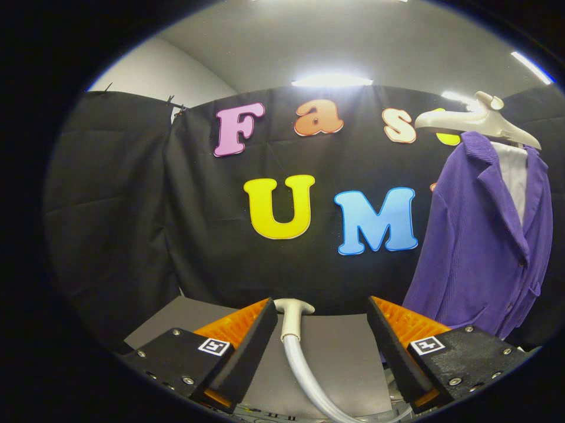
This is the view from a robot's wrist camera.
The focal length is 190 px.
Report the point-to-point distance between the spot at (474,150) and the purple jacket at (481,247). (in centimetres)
It comes to 19.4 cm.
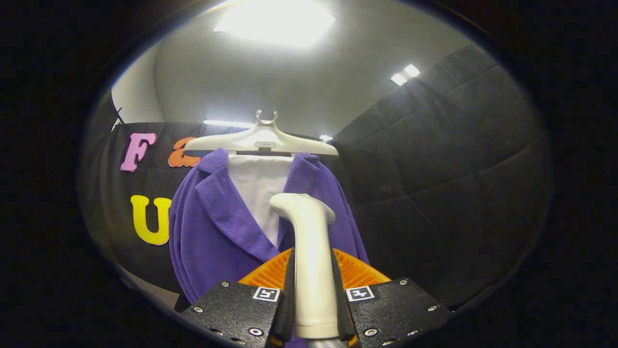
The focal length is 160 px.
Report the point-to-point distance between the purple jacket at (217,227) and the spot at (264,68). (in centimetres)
It comes to 235.0 cm.
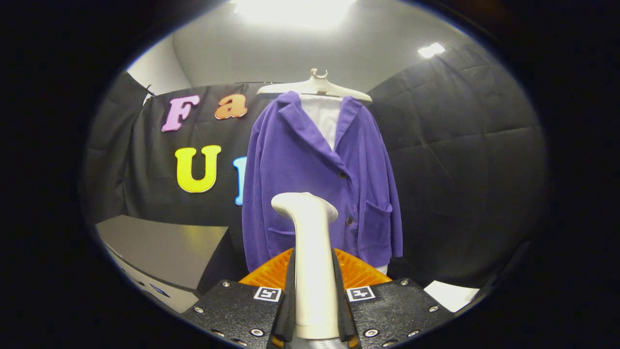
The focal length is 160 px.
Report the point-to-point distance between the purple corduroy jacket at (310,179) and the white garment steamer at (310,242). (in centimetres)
It comes to 26.9 cm.
